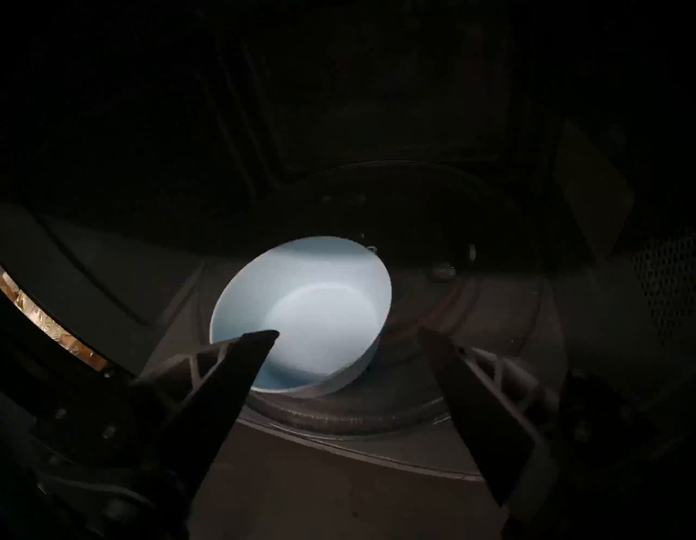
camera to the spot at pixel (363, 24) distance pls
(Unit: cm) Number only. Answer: 25.5
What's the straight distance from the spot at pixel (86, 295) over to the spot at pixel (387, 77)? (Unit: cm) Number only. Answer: 37.8
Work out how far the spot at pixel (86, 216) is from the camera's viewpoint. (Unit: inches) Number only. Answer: 6.9
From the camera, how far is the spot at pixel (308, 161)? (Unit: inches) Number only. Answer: 15.5
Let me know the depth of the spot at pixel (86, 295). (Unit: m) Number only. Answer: 0.177
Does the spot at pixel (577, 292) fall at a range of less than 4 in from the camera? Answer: no
